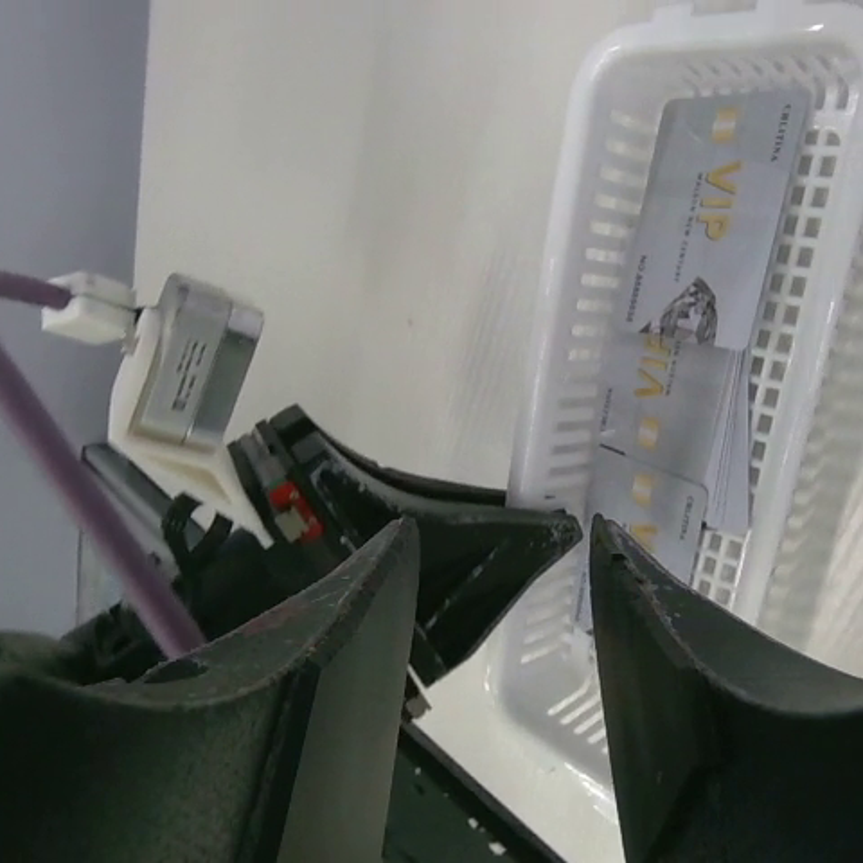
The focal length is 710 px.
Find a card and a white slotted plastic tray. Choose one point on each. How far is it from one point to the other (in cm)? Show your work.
Card: pixel (723, 162), depth ≈ 23.7 cm
White slotted plastic tray: pixel (831, 53), depth ≈ 20.7 cm
Difference in the image plane ≈ 3.2 cm
Depth difference = 23.7 - 20.7 = 3.0 cm
Distance = sqrt(difference in the image plane^2 + depth difference^2) = sqrt(3.2^2 + 3.0^2) = 4.4 cm
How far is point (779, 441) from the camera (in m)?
0.239
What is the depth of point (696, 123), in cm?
24.1
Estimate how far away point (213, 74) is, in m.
0.414
